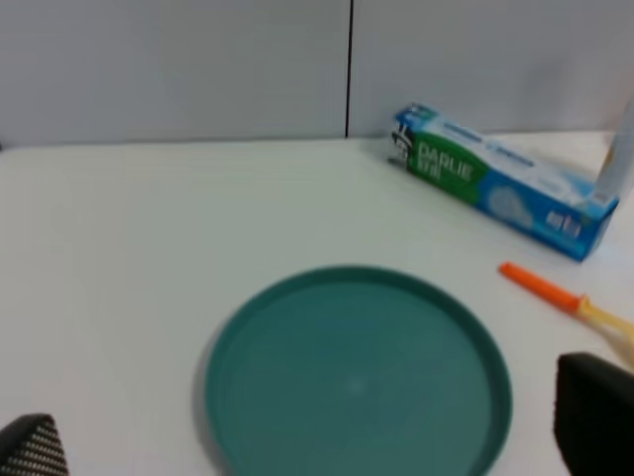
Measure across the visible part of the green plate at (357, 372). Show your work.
True span ≈ 22.8 cm
Edges: (206, 371), (507, 371)
Span in pixels = 507 - 206 = 301 px
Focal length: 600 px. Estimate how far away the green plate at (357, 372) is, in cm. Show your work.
Depth = focal length × true span / span in pixels = 600 × 22.8 / 301 = 45.4 cm
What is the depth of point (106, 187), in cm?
64.7
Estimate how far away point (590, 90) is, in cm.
70.5
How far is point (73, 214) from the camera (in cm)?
61.1
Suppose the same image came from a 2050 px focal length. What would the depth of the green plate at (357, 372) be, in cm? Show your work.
Depth = focal length × true span / span in pixels = 2050 × 22.8 / 301 = 155.3 cm
